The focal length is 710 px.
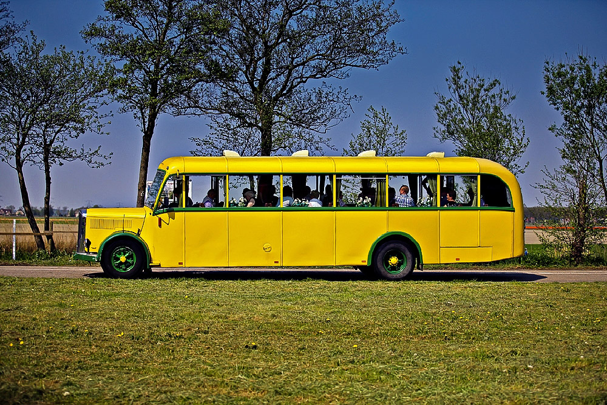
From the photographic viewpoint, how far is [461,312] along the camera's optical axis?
10.9 m

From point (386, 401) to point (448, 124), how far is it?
2270 centimetres

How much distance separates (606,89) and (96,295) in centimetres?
2093

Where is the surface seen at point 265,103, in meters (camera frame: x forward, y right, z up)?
(24.62, -1.32, 3.43)

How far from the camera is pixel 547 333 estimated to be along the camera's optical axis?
905cm

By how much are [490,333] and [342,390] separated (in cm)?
349

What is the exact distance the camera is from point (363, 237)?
16406mm

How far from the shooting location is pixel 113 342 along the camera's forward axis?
8.12 m

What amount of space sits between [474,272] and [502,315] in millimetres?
9779

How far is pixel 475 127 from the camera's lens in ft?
85.4

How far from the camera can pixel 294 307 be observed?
11.2 meters

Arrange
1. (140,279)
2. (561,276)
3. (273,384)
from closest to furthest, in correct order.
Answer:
(273,384) → (140,279) → (561,276)

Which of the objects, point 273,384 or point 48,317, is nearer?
point 273,384

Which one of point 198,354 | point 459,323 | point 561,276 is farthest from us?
point 561,276

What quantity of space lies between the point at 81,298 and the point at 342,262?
637 cm

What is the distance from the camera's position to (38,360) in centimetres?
719

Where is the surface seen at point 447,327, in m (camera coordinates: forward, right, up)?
(9.42, 1.91, -1.66)

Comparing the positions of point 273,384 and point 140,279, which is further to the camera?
point 140,279

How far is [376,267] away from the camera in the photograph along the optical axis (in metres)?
16.4

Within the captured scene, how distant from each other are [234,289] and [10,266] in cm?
996

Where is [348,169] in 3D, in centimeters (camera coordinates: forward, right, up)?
(1653, 105, 78)

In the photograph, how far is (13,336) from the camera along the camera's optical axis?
845 cm
